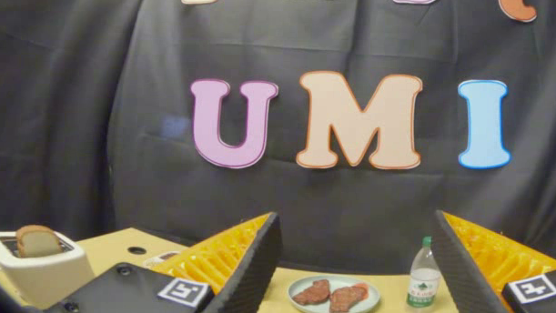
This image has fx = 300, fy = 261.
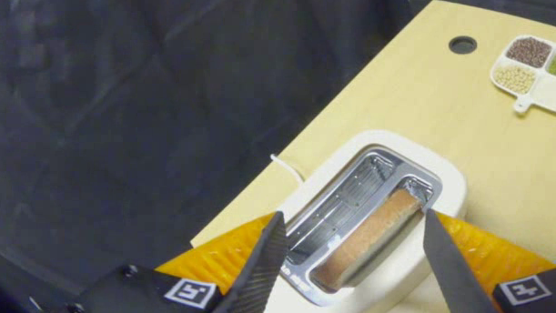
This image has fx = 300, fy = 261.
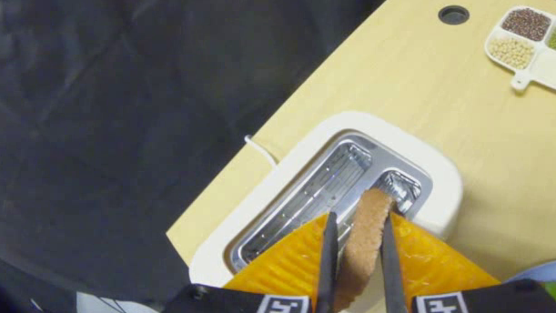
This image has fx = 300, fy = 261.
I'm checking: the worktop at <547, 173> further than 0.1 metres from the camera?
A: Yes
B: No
A
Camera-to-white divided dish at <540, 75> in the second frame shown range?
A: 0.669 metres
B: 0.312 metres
B
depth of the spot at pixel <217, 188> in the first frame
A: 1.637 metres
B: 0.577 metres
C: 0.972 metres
C
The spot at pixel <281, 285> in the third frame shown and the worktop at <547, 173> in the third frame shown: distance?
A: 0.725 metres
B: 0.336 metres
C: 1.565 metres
B
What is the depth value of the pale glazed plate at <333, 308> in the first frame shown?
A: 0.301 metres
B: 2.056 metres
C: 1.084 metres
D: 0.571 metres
D
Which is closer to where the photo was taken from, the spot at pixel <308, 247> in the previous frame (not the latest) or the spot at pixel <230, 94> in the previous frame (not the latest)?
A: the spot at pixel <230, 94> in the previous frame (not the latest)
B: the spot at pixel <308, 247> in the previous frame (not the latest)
B
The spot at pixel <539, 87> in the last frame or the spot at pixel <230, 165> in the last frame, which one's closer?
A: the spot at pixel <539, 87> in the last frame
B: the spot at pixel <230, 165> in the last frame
A
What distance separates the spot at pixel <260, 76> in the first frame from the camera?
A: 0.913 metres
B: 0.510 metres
A
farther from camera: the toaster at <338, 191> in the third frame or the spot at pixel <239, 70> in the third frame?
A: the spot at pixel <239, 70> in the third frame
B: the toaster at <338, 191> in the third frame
A
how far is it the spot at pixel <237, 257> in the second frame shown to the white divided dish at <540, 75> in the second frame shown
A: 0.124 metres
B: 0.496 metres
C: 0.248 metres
B
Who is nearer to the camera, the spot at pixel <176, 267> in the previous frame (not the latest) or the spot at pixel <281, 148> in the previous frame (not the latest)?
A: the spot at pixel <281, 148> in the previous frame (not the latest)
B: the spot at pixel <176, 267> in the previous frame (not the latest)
B
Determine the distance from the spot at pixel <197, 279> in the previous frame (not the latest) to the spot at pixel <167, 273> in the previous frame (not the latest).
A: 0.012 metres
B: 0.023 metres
A
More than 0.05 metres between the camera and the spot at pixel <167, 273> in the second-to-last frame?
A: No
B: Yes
B
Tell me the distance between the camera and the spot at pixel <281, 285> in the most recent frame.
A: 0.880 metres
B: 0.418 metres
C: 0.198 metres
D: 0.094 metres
D
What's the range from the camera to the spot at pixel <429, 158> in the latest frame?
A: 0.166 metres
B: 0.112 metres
A
